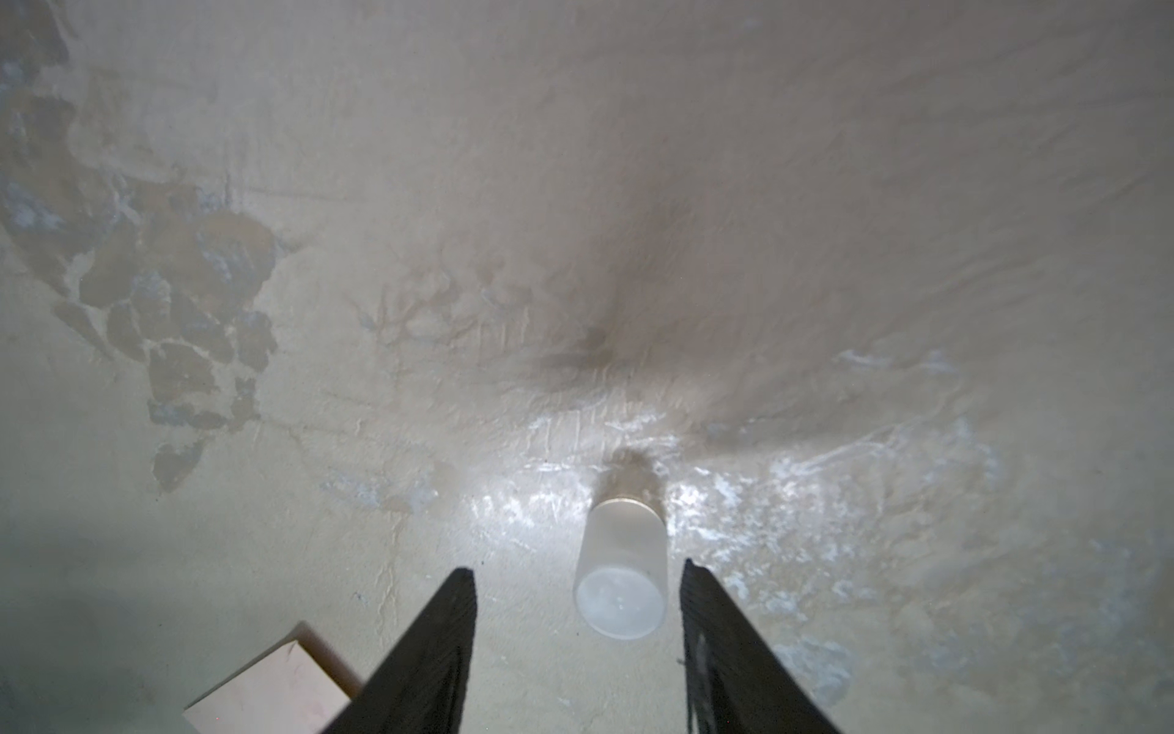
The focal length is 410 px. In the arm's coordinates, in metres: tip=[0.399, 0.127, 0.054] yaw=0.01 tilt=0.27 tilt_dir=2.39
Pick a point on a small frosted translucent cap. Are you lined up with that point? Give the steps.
Small frosted translucent cap: pixel (622, 573)
Where the gripper would land: (595, 517)
Offset right in the picture ≈ 0.009 m
Offset up in the picture ≈ -0.003 m
Picture right, in the arm's axes = (cos(yaw), sin(yaw)) = (cos(0.01), sin(0.01)) = (1.000, 0.010)
Picture up, in the arm's axes = (-sin(yaw), cos(yaw)) = (-0.010, 1.000)
Move = offset right · picture right + offset up · picture up = 0.009 · (1.000, 0.010) + (-0.003) · (-0.010, 1.000) = (0.009, -0.003) m
Target = tip + move = (0.399, 0.127) + (0.009, -0.003) = (0.408, 0.124) m
Distance to move = √(0.009² + (-0.003)²) = 0.009 m
Lined up (within 0.02 m)? 0.009 < 0.02, so yes
